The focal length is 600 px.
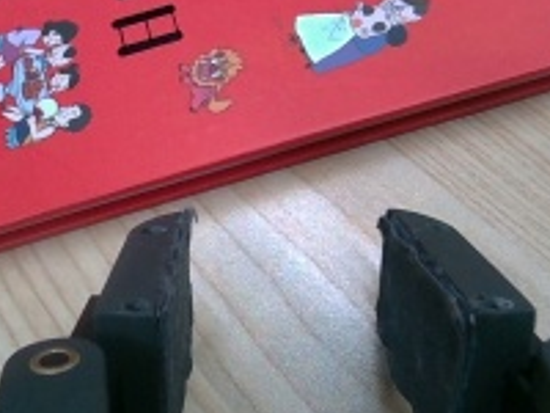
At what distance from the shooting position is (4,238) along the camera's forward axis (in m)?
0.122

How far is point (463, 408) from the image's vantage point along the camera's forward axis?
0.069 m

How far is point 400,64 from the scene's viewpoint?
12.8cm

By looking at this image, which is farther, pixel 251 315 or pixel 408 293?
pixel 251 315

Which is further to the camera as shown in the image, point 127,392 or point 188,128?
point 188,128

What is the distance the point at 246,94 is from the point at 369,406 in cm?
6.7

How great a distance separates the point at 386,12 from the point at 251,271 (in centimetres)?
6.5

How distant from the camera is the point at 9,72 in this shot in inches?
5.30

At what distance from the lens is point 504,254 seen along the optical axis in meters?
0.116

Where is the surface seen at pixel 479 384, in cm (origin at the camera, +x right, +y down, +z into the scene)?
(2.3, 2.0, 6.8)

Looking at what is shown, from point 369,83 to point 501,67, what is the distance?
0.088 feet

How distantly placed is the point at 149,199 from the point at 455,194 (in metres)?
0.063

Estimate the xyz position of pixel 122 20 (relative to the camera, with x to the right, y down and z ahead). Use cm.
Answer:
(-3.6, -4.4, 14.0)

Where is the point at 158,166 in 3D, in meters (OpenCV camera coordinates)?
(-0.024, -0.008, 0.120)

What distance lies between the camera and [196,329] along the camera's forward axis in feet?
0.371

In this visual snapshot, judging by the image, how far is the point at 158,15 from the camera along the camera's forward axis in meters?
0.140

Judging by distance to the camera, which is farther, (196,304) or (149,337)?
(196,304)

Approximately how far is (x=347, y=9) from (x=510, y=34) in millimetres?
35

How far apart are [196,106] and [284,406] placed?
0.063m

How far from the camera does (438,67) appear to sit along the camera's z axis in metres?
0.127

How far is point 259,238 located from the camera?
122 millimetres
